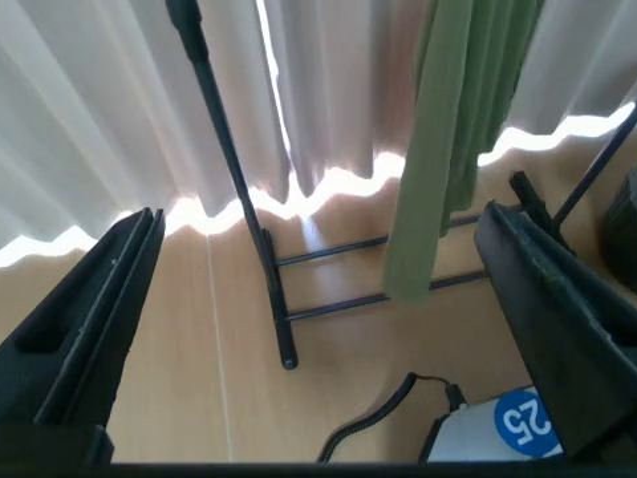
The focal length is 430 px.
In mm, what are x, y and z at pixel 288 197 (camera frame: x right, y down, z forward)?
(-85, -117, 1194)

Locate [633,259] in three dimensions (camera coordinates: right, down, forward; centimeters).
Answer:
(72.0, 4.7, 103.4)

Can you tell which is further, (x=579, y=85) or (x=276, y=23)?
(x=579, y=85)

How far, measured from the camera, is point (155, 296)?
3.792 ft

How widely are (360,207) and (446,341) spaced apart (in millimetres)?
430

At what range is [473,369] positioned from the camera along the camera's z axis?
103.2 cm

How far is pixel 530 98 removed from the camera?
1112mm

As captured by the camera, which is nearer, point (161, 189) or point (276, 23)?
point (276, 23)

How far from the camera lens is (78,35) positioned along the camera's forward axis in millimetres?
686

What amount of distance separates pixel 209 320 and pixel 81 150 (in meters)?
0.513

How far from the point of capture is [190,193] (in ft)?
3.595

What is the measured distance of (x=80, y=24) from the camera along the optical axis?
67.2 cm

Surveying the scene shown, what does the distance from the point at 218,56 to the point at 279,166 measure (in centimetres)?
32.4

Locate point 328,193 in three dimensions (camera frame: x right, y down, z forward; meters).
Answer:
(0.026, -0.133, 1.248)

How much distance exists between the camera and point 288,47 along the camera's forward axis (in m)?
0.792

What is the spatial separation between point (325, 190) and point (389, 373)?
0.523 meters

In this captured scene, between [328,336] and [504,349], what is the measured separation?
0.417 meters

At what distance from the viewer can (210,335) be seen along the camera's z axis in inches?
43.15

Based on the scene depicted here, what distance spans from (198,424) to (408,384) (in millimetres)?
499

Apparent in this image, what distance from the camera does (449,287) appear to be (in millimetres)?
1127

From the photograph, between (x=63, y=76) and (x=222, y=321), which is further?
(x=222, y=321)
